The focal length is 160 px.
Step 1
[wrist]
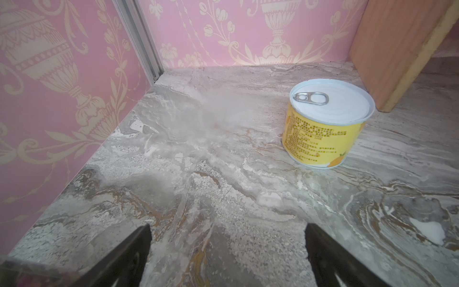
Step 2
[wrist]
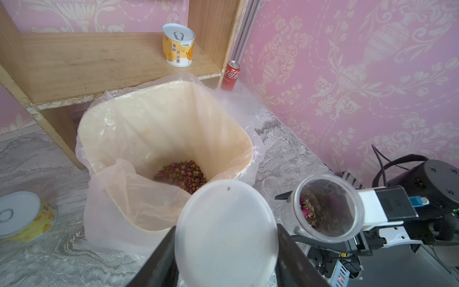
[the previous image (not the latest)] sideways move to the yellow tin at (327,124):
right 9 cm
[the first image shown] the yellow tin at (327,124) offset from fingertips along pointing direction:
7 cm
